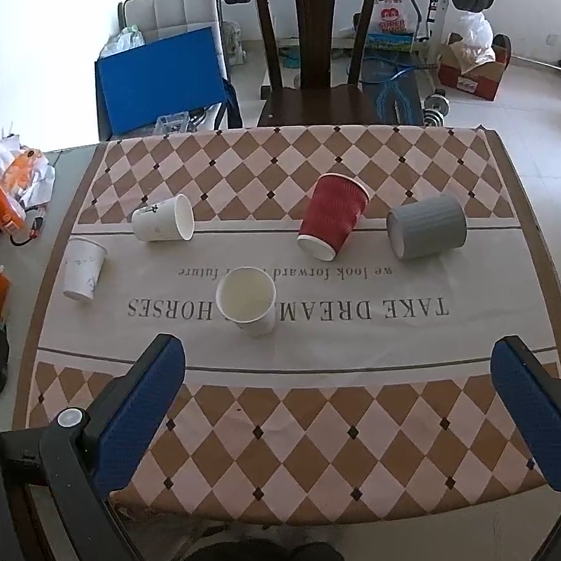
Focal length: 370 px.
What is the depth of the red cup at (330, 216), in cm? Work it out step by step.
Actual size ~ 7.2 cm
Edge pixels: (308, 208), (354, 226)
Size in pixels = sqrt((354 - 308)**2 + (226 - 208)**2) = 49 px
Distance from the camera = focal length * actual size / size in pixels = 370 * 7.2 / 49 = 54.4 cm
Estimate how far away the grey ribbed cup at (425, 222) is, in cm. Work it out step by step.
Actual size ~ 8.0 cm
Edge pixels: (420, 200), (434, 253)
Size in pixels = sqrt((434 - 420)**2 + (253 - 200)**2) = 55 px
Distance from the camera = focal length * actual size / size in pixels = 370 * 8.0 / 55 = 53.8 cm
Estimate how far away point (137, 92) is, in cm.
108.7
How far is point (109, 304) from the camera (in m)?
0.50
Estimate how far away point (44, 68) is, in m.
0.72
